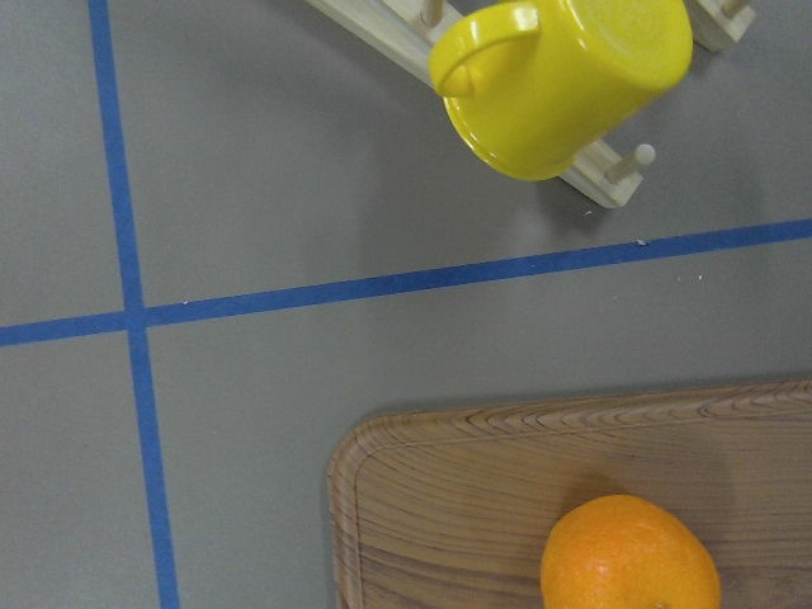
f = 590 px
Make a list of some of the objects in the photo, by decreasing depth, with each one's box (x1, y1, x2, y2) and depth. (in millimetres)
brown wooden tray: [329, 381, 812, 609], 292 mm
wooden mug rack: [307, 0, 755, 209], 290 mm
orange fruit: [540, 495, 721, 609], 243 mm
yellow mug: [429, 0, 693, 180], 212 mm

